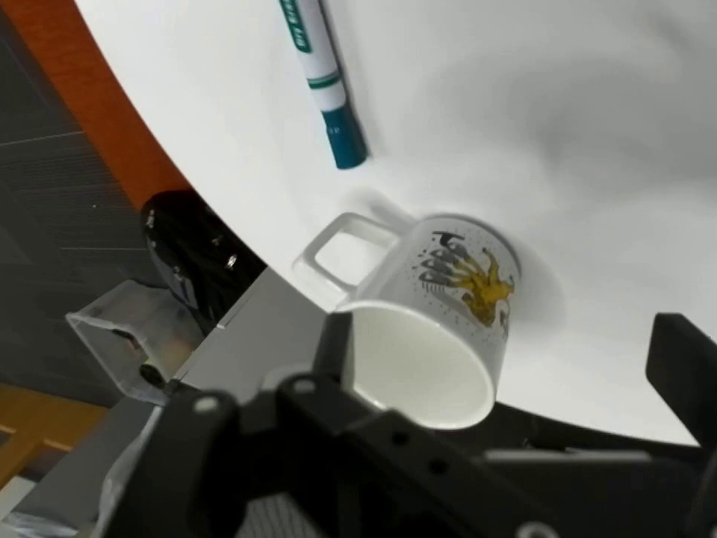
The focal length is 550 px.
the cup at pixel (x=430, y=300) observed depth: 10.5 inches
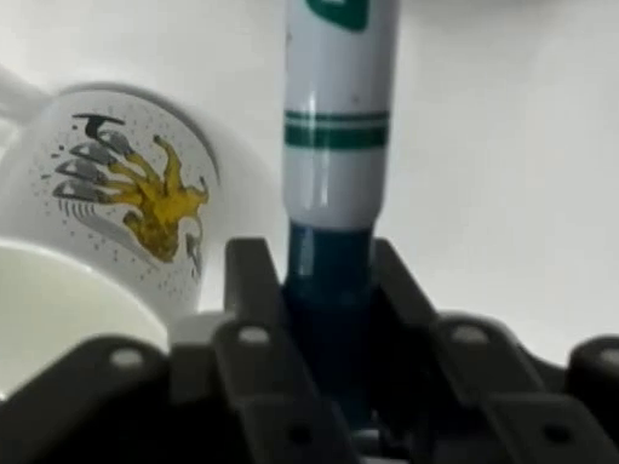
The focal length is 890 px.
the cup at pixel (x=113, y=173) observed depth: 11.3 inches
